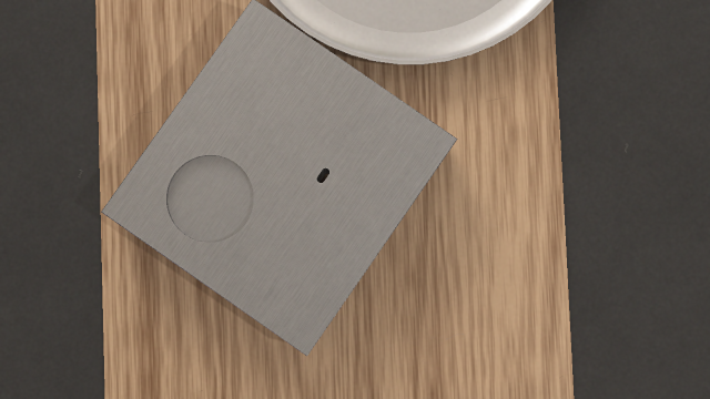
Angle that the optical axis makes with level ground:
87 degrees
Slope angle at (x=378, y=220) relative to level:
0 degrees
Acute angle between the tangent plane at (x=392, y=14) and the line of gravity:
90 degrees
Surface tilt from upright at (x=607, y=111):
90 degrees
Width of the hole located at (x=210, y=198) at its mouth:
2.0 inches
